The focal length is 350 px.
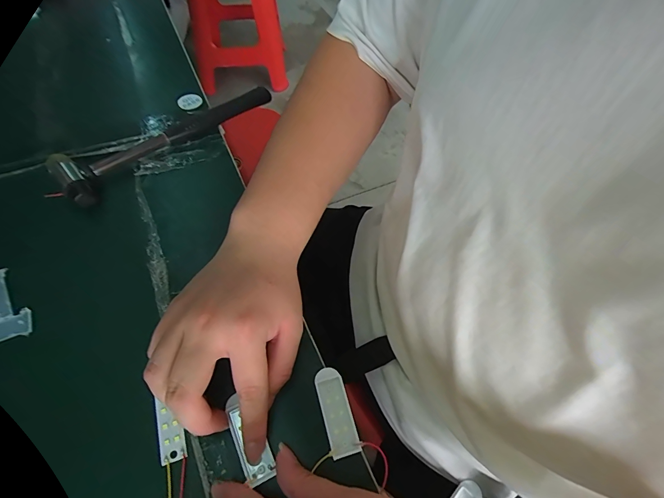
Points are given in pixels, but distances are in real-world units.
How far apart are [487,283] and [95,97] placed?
0.73m

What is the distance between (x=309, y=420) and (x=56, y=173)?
1.038ft

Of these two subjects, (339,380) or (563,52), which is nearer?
(563,52)

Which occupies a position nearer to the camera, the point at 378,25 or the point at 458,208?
the point at 458,208

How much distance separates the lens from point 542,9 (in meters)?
0.15

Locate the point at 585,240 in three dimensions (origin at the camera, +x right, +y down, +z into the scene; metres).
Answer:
(0.114, -0.004, 0.157)

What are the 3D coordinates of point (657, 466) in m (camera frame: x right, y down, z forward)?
(0.148, 0.099, 0.159)

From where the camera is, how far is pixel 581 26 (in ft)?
0.45

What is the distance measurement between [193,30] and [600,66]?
161.0 cm

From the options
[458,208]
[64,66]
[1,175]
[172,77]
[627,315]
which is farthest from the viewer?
[172,77]

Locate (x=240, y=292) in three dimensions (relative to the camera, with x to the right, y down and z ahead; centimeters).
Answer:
(-6.2, 2.9, 23.6)

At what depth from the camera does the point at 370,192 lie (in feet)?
1.68

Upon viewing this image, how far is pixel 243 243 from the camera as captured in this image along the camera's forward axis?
0.27m

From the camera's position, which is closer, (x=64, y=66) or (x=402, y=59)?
(x=402, y=59)

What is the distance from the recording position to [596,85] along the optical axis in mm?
140

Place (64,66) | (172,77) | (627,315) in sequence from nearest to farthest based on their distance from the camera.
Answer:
1. (627,315)
2. (64,66)
3. (172,77)

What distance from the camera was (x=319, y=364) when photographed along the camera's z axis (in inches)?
10.46

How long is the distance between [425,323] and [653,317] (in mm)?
130

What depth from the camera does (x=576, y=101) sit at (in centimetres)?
14.8

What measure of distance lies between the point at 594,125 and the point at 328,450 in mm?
235

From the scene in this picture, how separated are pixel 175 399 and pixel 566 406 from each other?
0.700 feet

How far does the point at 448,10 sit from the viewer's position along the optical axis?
0.684ft

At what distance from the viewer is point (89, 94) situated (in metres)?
0.61
